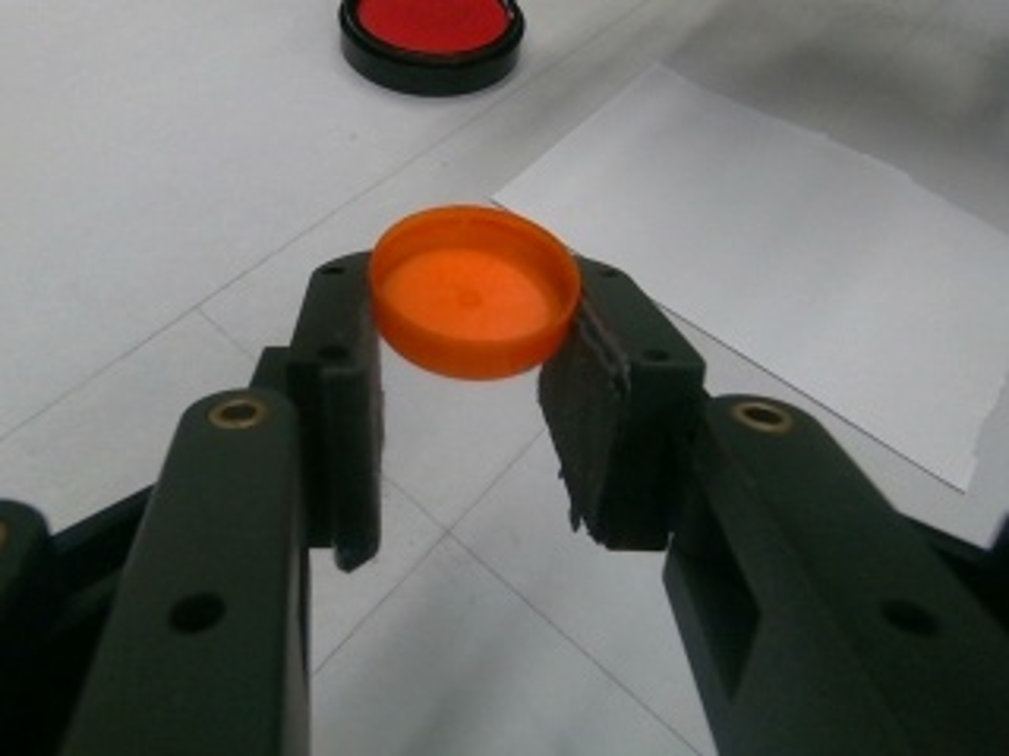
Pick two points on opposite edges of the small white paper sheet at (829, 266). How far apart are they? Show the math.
Actual span ~ 14.8 cm
Endpoints: (590, 117), (1005, 375)
Apparent span = sqrt((1005 - 590)**2 + (375 - 117)**2) = 489 px
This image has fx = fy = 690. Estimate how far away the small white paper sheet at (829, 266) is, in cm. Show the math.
Depth = focal length * actual span / apparent span = 690 * 14.8 / 489 = 20.9 cm
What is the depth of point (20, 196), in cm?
20.7
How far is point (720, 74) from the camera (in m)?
0.263
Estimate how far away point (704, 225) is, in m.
0.216
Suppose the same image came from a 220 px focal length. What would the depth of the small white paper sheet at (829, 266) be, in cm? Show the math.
Depth = focal length * actual span / apparent span = 220 * 14.8 / 489 = 6.7 cm
